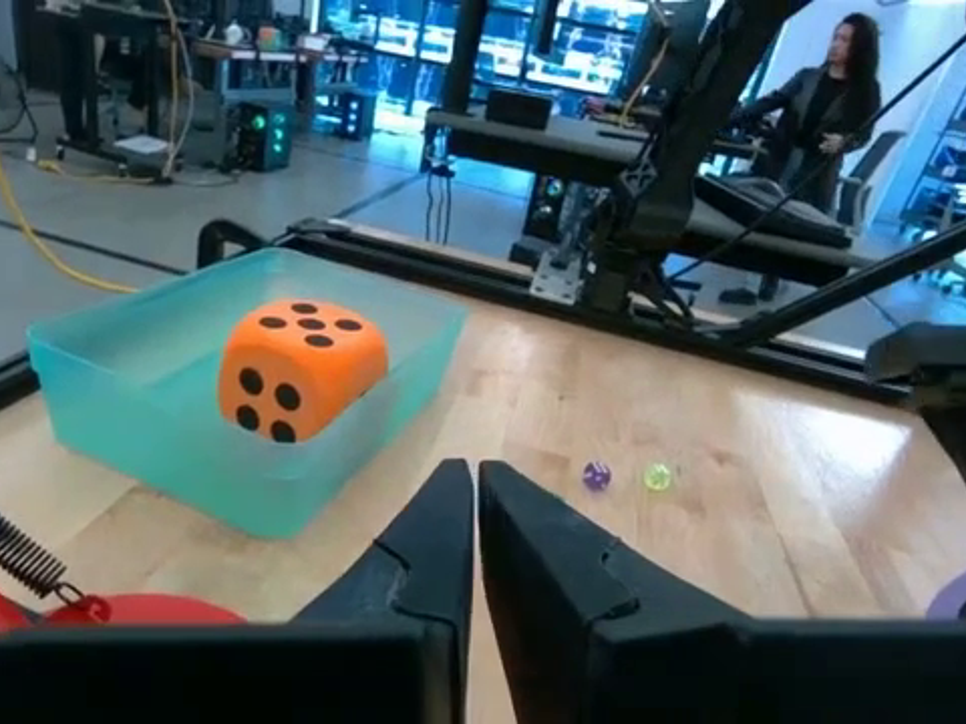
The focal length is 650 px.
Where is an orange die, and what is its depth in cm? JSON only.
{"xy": [308, 358], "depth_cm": 35.5}
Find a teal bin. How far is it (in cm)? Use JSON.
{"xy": [123, 354], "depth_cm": 42.4}
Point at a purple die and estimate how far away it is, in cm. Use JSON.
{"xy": [598, 471], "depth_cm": 43.4}
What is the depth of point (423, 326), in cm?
52.3
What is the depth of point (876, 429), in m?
0.592
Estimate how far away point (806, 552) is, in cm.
40.8
